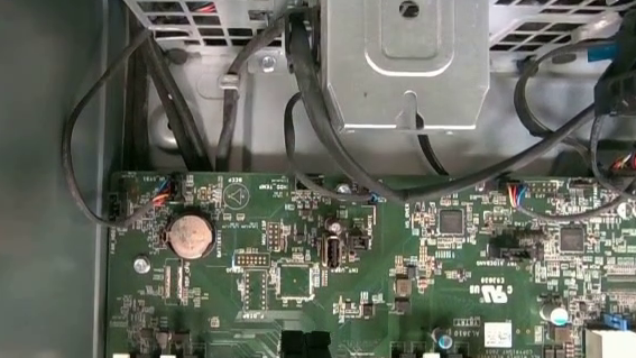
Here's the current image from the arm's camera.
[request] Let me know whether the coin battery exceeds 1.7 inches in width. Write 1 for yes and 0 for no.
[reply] 0
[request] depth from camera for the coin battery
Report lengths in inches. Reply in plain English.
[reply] Looks like 8.0 inches.
